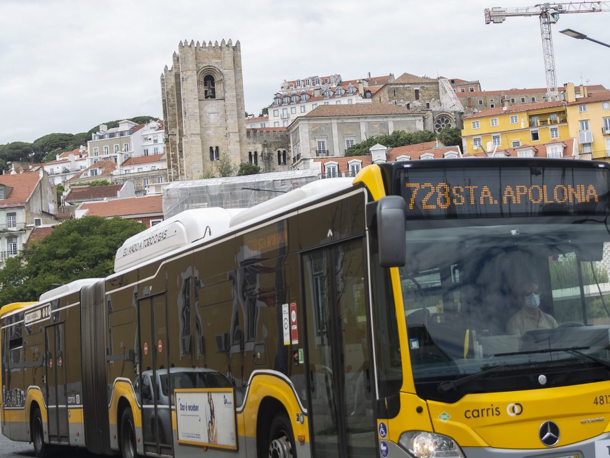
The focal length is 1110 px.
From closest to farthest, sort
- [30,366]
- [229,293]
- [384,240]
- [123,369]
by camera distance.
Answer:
[384,240] → [229,293] → [123,369] → [30,366]

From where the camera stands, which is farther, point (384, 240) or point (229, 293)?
point (229, 293)

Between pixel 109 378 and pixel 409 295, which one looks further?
pixel 109 378

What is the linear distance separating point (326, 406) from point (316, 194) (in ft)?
6.19

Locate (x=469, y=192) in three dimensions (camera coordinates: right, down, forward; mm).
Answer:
(1307, -286, 8777)

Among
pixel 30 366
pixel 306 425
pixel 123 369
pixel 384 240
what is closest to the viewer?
pixel 384 240

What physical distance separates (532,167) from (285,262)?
2.62 meters

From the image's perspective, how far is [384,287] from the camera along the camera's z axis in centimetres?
847

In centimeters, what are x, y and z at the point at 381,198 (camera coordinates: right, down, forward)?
(57, -23, 829)

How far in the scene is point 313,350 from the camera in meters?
9.80

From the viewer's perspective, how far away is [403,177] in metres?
8.68

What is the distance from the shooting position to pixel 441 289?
8331 mm

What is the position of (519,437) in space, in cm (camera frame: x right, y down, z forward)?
(159, 156, 822)

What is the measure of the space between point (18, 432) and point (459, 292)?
656 inches

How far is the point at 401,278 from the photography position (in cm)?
836

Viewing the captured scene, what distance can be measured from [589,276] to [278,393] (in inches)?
128

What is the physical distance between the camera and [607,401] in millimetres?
8524

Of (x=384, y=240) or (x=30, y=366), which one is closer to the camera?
(x=384, y=240)

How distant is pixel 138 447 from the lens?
15.6 meters

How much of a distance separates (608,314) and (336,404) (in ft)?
7.77

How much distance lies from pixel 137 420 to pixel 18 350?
805 centimetres

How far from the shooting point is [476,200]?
877 cm

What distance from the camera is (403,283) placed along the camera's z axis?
834 cm
